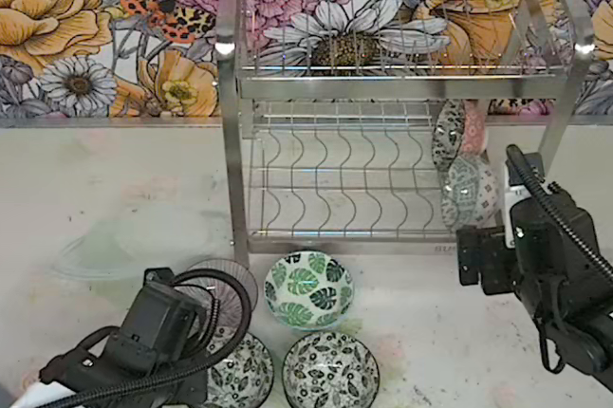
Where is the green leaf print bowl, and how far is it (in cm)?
(303, 290), 100.6 cm
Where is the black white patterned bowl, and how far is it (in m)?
(329, 378), 0.905 m
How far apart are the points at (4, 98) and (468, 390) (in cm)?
88.1
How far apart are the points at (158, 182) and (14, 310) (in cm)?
29.1
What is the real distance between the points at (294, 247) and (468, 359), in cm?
27.9
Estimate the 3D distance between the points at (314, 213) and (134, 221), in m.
0.280
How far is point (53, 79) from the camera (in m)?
1.198
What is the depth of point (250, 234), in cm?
104.2
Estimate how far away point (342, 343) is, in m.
0.897
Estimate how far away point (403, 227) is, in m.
1.048
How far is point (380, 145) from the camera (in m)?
1.154
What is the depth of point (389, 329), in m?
0.982
